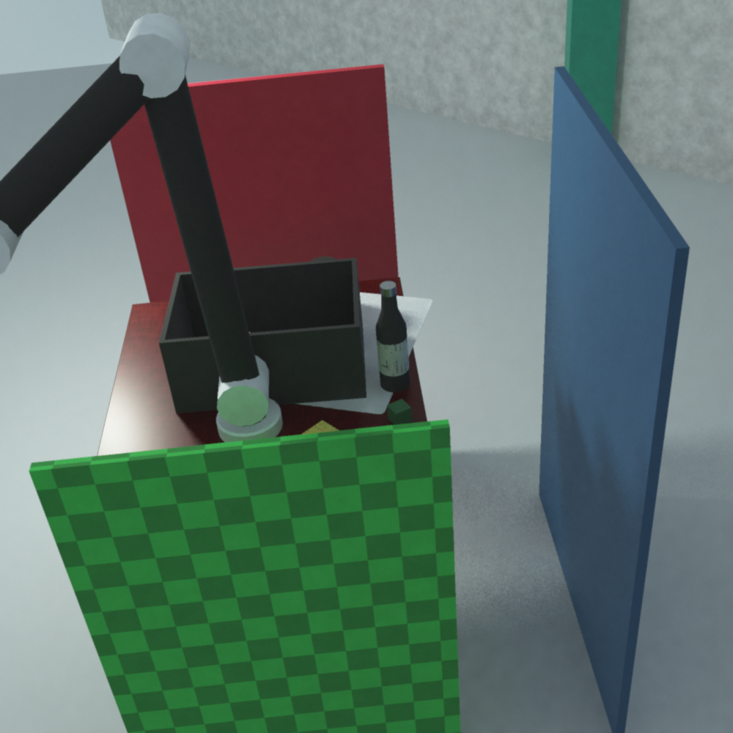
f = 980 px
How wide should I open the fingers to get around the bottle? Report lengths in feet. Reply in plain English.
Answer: The bottle: about 0.2 feet.
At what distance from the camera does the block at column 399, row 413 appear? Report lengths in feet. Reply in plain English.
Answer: That's 6.0 feet.
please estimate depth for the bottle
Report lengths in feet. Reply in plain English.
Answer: It's about 6.1 feet away.
